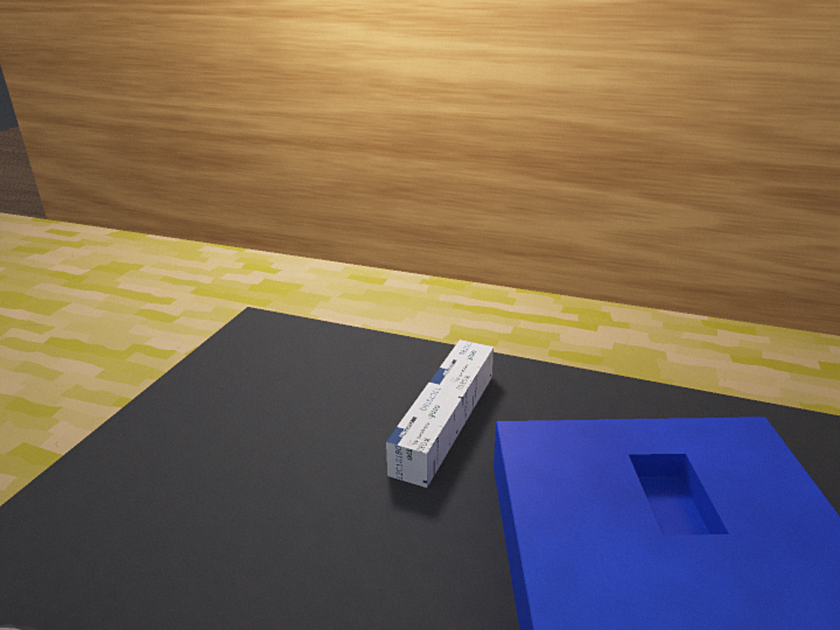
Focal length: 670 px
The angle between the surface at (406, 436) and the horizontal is 0 degrees.
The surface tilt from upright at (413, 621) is 90 degrees.
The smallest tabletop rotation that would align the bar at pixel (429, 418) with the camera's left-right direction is 67 degrees.
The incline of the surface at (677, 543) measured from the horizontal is 0 degrees.
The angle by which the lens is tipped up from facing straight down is 61 degrees.
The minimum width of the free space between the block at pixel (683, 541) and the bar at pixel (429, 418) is 3 centimeters.
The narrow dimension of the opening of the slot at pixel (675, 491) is 3 centimeters.
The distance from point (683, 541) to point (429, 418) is 15 centimeters.
